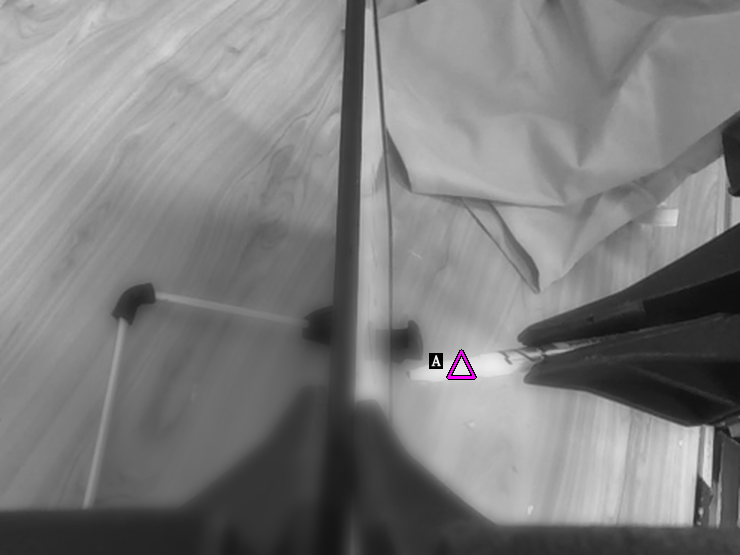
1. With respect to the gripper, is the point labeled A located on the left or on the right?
right
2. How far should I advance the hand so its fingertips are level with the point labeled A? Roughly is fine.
approx. 73 mm
